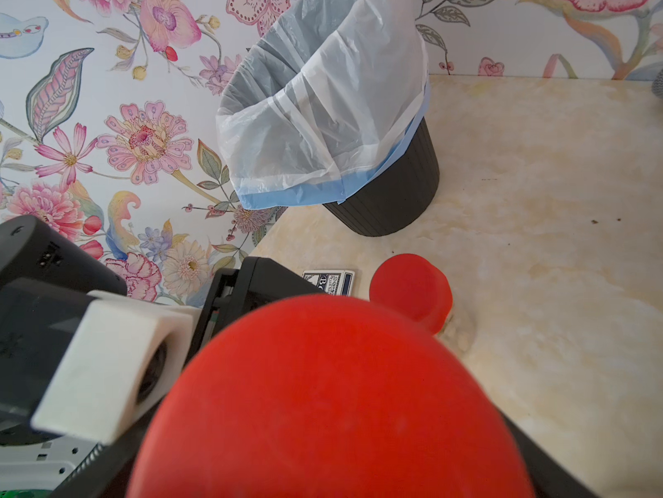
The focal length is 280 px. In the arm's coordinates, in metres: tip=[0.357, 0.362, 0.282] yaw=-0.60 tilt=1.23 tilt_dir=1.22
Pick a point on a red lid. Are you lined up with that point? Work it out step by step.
Red lid: pixel (410, 287)
Where the gripper would land, going straight down: (480, 456)
Offset right in the picture: about 0.002 m
Offset up in the picture: about 0.105 m
Picture right, in the arm's axes = (cos(yaw), sin(yaw)) = (cos(-0.60), sin(-0.60)) = (0.825, -0.565)
Picture up, in the arm's axes = (-sin(yaw), cos(yaw)) = (0.565, 0.825)
Move = offset right * picture right + offset up * picture up = 0.002 * (0.825, -0.565) + 0.105 * (0.565, 0.825) = (0.061, 0.085) m
Goal = tip + move = (0.357, 0.362) + (0.061, 0.085) = (0.418, 0.447) m
Length of the move = sqrt(0.061^2 + 0.085^2) = 0.105 m
Lined up (within 0.02 m)? 0.105 >= 0.02, so no
